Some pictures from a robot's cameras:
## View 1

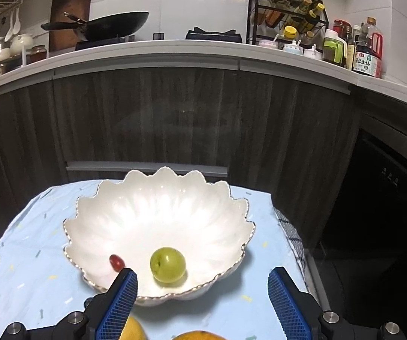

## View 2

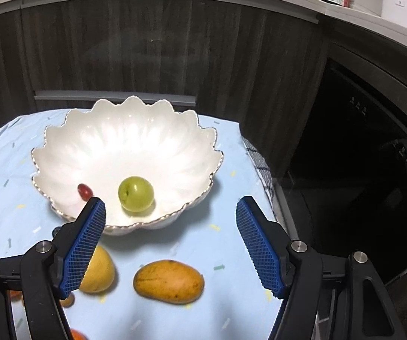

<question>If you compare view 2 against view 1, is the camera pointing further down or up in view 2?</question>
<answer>down</answer>
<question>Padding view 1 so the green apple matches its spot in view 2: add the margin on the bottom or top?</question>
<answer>bottom</answer>
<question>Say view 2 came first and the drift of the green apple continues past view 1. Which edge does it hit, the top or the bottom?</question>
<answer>the bottom</answer>
